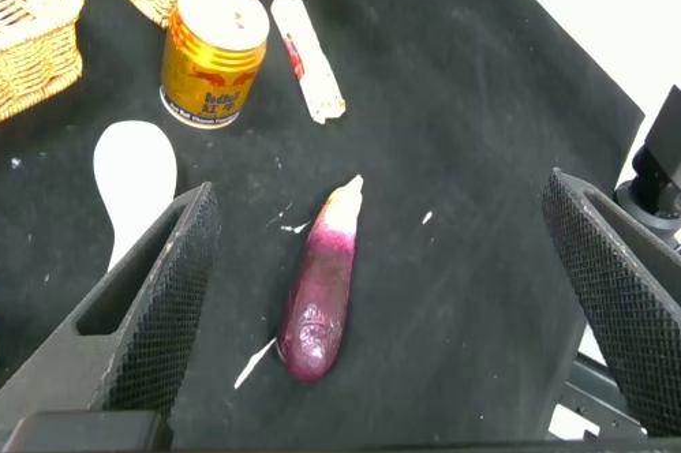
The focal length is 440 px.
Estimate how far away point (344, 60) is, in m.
0.436
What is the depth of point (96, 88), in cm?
31.4
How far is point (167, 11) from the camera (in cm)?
35.1
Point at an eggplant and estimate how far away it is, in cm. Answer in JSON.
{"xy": [322, 285], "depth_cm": 28.9}
